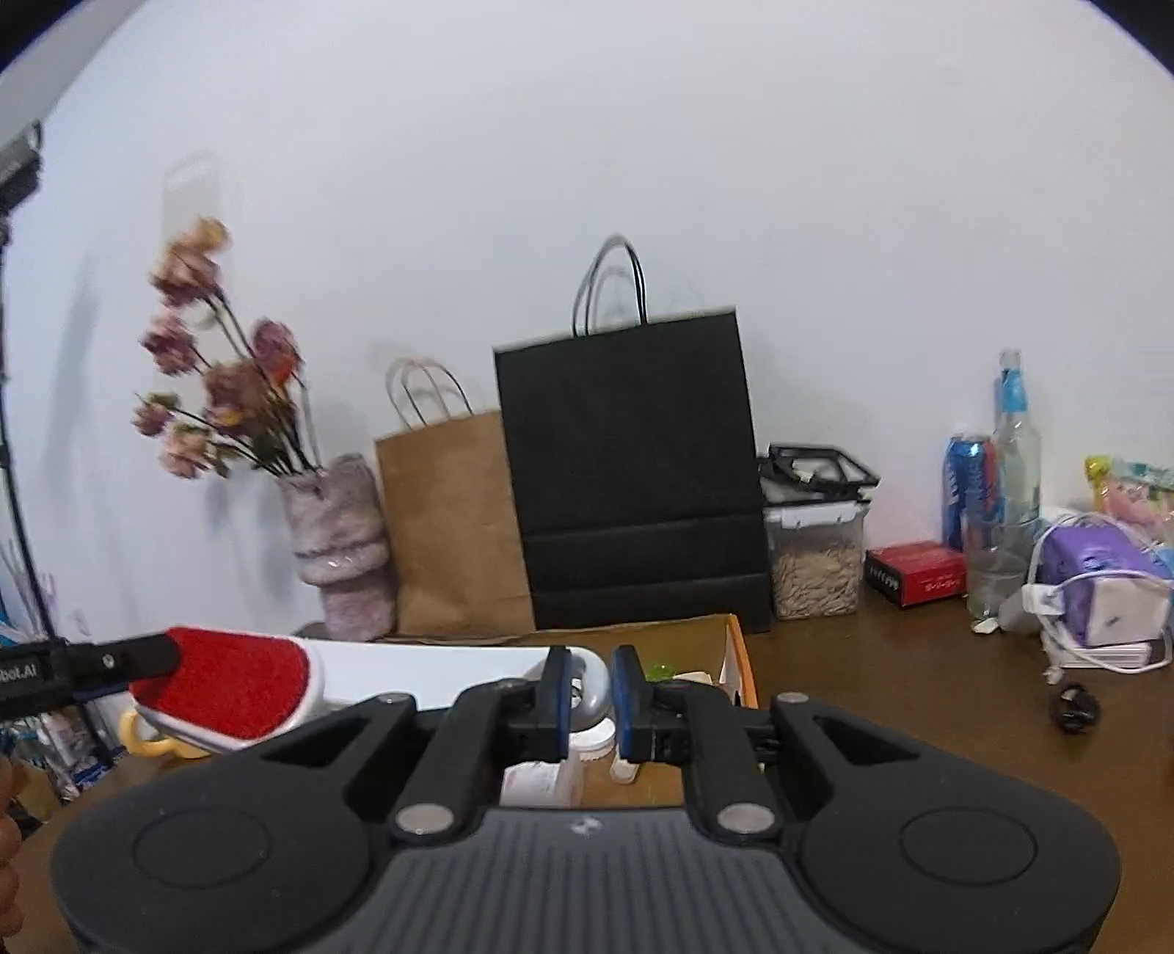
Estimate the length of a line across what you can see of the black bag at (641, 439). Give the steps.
True span ~ 24.8 cm
Endpoints: (508, 456), (751, 425)
Span in the image = sqrt((751 - 508)**2 + (456 - 425)**2) = 245 px
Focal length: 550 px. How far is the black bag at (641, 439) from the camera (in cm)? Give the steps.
Distance = focal length * true span / span in the image = 550 * 24.8 / 245 = 55.7 cm
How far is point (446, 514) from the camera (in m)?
0.643
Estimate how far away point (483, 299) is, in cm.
62.6
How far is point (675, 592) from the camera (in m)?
0.555
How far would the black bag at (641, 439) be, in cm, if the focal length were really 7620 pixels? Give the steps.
Distance = focal length * true span / span in the image = 7620 * 24.8 / 245 = 771.3 cm
